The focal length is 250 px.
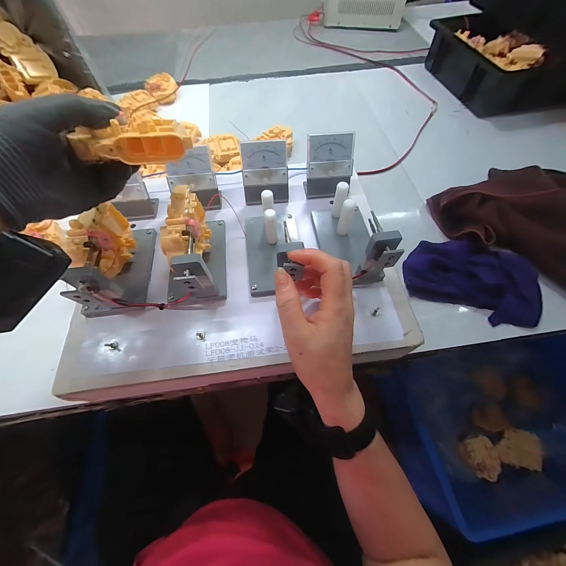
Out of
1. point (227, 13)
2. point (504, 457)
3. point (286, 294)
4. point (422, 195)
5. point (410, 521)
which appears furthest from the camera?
point (227, 13)

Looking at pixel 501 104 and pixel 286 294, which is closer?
pixel 286 294

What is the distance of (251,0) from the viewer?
5.752 ft

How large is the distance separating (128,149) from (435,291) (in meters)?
0.421

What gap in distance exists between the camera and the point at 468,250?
0.390 m

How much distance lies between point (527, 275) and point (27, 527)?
0.959 meters

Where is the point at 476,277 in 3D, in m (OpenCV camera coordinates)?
(0.282, -0.008, 0.360)

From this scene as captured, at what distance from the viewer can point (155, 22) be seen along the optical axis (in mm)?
1343

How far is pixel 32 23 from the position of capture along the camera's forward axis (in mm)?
482

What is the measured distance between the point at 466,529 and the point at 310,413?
0.553 metres

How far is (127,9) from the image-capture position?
4.308 ft

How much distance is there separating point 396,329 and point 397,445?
0.659 m

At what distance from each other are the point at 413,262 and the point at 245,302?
280 mm

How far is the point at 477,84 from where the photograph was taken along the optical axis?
0.586 metres

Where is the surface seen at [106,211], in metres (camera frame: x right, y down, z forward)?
(-0.200, -0.082, 0.281)

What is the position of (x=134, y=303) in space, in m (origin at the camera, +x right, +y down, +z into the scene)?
(-0.173, 0.024, 0.287)

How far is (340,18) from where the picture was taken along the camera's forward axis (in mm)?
834

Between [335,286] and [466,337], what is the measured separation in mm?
278

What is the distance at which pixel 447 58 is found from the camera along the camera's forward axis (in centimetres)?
63.3

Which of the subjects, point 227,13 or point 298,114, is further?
point 227,13

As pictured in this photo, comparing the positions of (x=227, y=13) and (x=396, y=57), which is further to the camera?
(x=227, y=13)

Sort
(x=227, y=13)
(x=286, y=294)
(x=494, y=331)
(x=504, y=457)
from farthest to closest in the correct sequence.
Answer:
1. (x=227, y=13)
2. (x=504, y=457)
3. (x=494, y=331)
4. (x=286, y=294)

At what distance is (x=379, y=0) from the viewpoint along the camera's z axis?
30.81 inches
